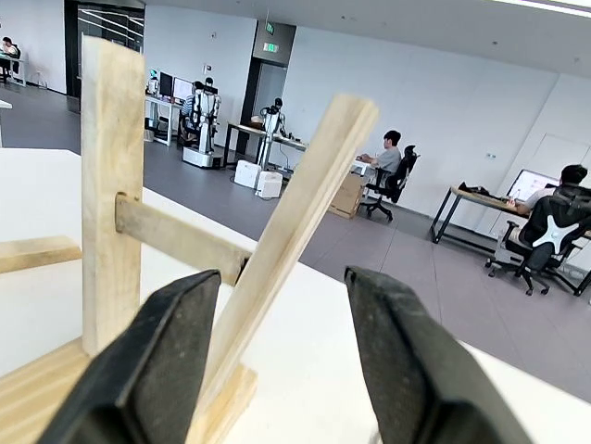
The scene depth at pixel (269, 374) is 25.9cm.
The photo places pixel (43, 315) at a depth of 24.8cm.
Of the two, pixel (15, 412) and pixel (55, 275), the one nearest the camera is pixel (15, 412).
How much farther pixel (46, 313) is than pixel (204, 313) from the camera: 16.9cm.
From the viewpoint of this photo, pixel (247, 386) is 21.8cm away.
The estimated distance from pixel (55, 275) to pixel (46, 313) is 6.7cm.
